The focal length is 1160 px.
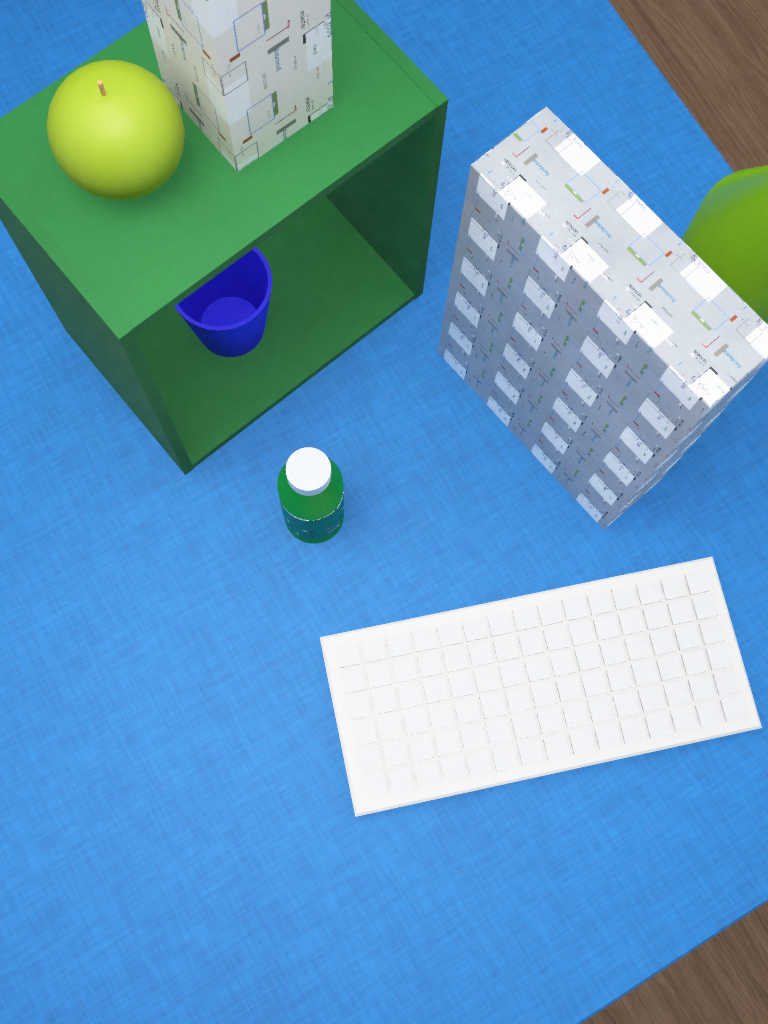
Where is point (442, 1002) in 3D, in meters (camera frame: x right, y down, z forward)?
(0.040, 0.338, 0.802)

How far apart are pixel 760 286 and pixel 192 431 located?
0.43m

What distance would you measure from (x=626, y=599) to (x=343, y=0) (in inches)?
17.87

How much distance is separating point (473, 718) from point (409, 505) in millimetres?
169

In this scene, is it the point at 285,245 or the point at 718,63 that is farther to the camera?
the point at 718,63

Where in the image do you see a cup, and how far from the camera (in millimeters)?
(231, 306), 917 millimeters

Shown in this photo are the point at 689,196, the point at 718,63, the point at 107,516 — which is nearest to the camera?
the point at 107,516

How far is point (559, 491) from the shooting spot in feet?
2.94

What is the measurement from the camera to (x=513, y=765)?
82.7 centimetres

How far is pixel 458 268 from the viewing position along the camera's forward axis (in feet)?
2.54

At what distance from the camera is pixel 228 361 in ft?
2.98

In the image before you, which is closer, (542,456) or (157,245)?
(157,245)

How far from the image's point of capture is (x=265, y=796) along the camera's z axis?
32.83 inches

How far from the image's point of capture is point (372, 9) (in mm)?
1004

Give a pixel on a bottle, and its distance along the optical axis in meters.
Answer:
(311, 496), 0.785 meters

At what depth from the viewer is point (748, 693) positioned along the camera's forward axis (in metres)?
0.85

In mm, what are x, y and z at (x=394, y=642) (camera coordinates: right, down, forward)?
(8, 95, 847)

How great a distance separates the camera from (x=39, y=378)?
35.84 inches

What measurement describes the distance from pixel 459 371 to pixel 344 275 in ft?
0.40
